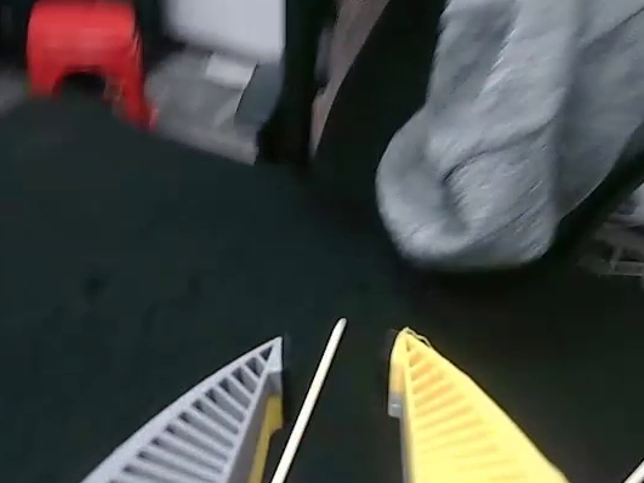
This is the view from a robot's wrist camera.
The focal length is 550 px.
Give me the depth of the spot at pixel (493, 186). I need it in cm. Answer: That's 37.4 centimetres.
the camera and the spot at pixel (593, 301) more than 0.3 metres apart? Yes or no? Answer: Yes
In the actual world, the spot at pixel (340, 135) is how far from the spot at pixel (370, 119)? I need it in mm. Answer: 48 millimetres or so.
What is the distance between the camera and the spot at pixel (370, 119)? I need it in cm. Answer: It's about 54.2 centimetres away.
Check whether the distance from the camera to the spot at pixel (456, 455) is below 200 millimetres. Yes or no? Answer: Yes
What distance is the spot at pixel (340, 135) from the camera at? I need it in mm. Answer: Approximately 579 millimetres.
